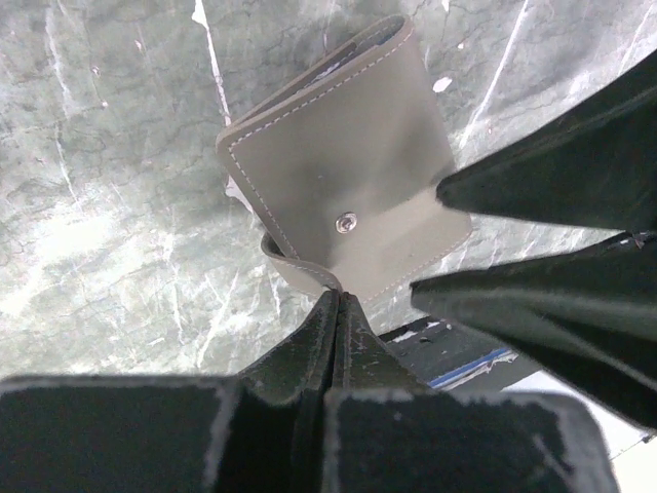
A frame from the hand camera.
Input: Give the depth of pixel <171, 281> relative to the camera. Give it in mm. Roughly is fine.
Output: 176 mm
Input: camera to pixel <263, 121> distance pls
Give it in mm. Roughly is fine.
Output: 128 mm
Input: Give the 3D distance separating pixel <592, 210> and pixel <171, 281>. Give it in mm. Roughly is fine.
Output: 153 mm
Input: Camera-wise, pixel <393, 380> or pixel <97, 41>, which is closer?
Output: pixel <393, 380>
Input: Compute the depth of pixel <295, 40> in camera coordinates. Give it in mm. Roughly is fine.
Output: 143 mm
Input: How far apart, point to point, are pixel <97, 41> and pixel <393, 380>? Give it in mm. Roughly is fine.
Output: 118 mm
Input: is the camera less than 69 mm away from pixel <176, 105>
Answer yes or no.
Output: no
Input: How far apart, point to point, are pixel <176, 105> and pixel <295, 40>? Give it in mm. Roughly is fine.
Output: 43 mm
